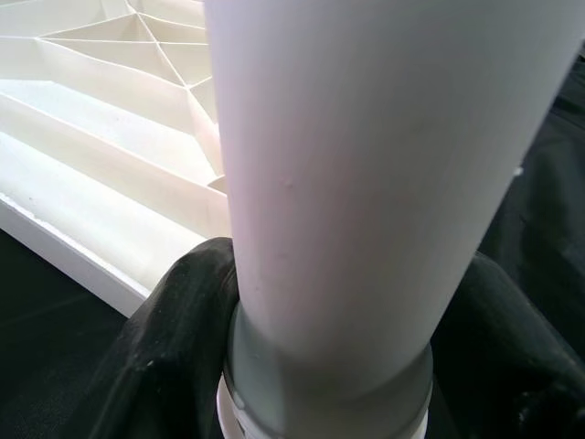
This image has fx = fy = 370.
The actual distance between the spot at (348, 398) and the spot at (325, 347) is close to 1.2 cm.
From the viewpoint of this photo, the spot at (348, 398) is 6.1 cm away.
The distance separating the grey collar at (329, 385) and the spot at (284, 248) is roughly 2.5 cm.
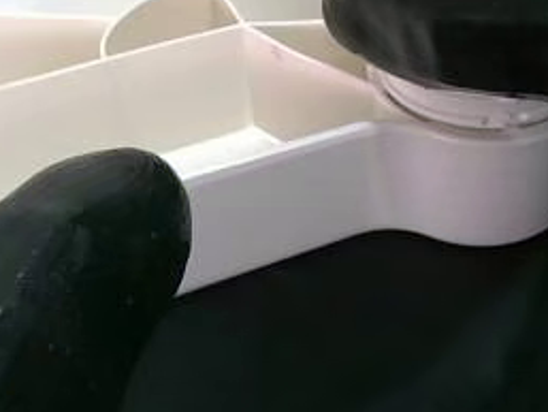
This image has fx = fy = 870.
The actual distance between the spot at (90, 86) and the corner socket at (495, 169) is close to 8.4 cm.
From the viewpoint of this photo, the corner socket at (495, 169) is 15.8 cm away.
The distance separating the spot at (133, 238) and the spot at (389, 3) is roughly 6.9 cm.
